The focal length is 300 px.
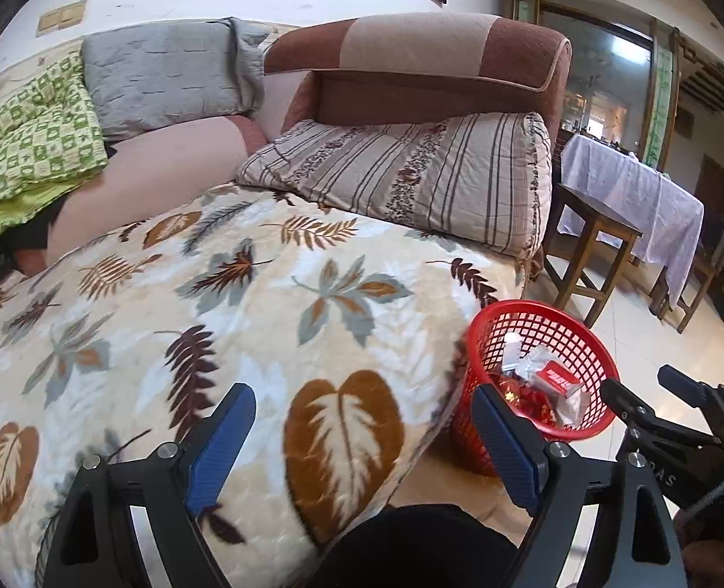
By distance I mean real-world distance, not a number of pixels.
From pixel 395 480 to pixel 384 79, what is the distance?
2.824ft

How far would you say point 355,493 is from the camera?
0.650 feet

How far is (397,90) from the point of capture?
674mm

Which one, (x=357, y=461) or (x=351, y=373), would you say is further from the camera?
(x=351, y=373)

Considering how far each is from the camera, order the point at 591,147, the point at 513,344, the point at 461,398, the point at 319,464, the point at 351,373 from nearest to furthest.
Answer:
the point at 319,464
the point at 351,373
the point at 461,398
the point at 513,344
the point at 591,147

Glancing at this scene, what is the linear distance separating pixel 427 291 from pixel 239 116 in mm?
837

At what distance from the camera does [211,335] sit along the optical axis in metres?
0.292

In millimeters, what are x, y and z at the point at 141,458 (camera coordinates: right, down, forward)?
(-176, 128, 165)

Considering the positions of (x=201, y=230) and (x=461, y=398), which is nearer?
(x=461, y=398)

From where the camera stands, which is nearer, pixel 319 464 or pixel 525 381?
pixel 319 464

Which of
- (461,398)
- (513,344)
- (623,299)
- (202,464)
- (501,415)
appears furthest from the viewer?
(623,299)

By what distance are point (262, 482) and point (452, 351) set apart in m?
0.233

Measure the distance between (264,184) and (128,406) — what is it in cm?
60.5

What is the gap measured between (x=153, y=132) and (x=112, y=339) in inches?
25.17

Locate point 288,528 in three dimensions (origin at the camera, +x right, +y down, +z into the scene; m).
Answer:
(-0.053, 0.166, 0.162)

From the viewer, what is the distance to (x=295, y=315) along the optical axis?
0.329m

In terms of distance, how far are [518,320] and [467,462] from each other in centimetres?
20.7

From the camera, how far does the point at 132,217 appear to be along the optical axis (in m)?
0.546

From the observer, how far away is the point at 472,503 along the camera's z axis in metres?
0.306

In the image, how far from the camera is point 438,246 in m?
0.482

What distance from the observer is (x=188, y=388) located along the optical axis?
0.230m

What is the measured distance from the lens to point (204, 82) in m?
0.643

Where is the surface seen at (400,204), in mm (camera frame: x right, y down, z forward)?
(73, -169, 553)
